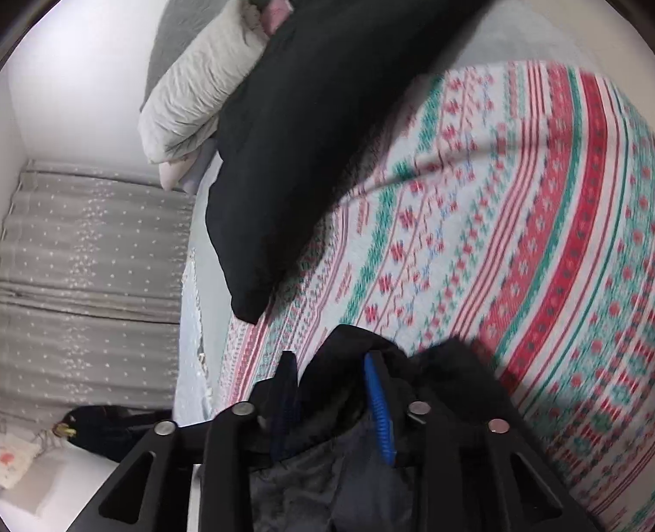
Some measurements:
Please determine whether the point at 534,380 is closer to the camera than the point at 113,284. Yes.
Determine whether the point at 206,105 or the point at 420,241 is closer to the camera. The point at 420,241.
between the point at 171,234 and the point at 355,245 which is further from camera The point at 171,234.
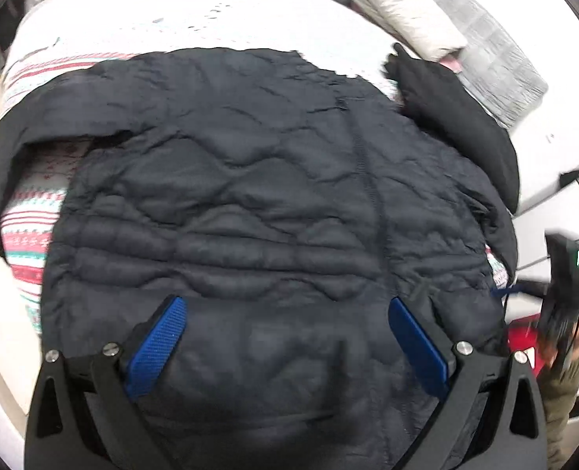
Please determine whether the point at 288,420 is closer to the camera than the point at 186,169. Yes.
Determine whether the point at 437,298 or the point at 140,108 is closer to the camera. The point at 140,108.
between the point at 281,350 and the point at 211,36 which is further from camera The point at 211,36.
